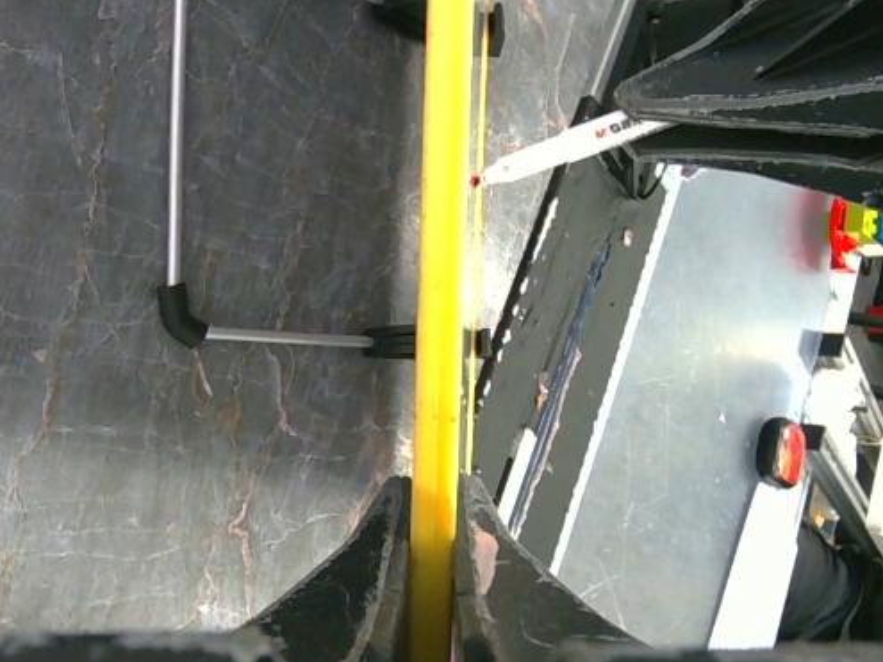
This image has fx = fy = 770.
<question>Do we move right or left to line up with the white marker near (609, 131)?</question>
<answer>right</answer>
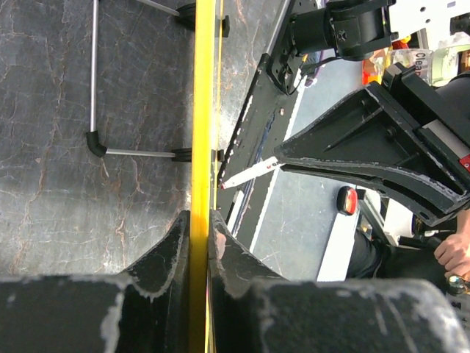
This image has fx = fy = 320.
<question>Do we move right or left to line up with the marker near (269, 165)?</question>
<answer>right</answer>
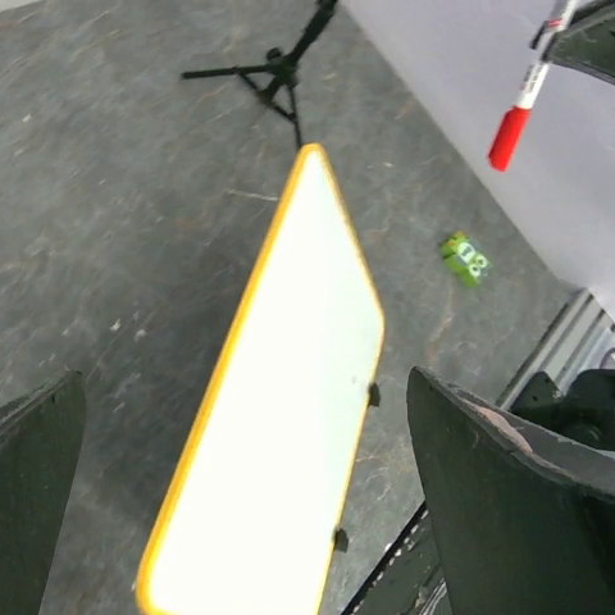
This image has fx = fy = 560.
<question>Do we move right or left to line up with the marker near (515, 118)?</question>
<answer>right</answer>
